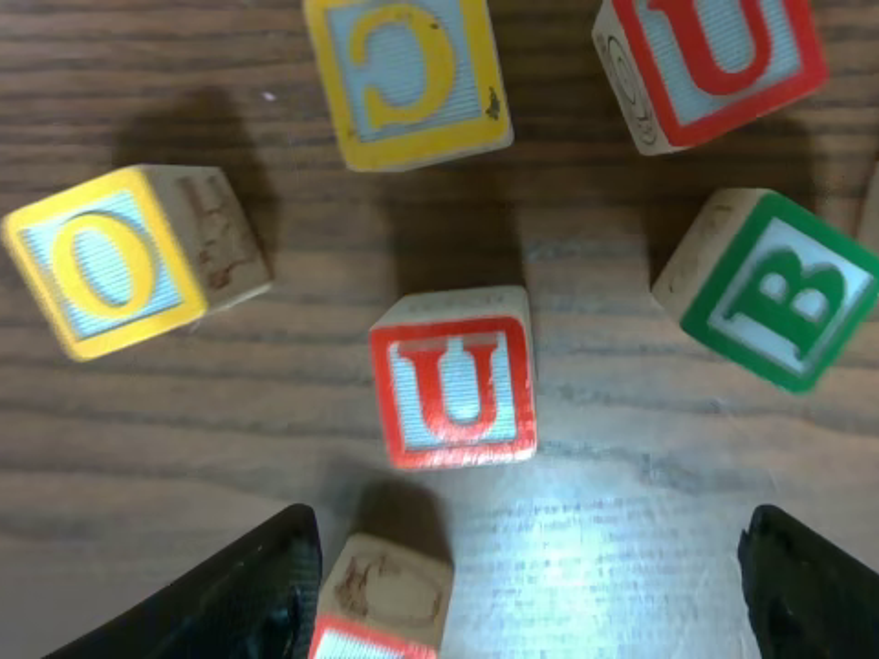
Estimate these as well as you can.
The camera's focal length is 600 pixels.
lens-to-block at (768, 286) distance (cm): 11
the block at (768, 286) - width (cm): 4
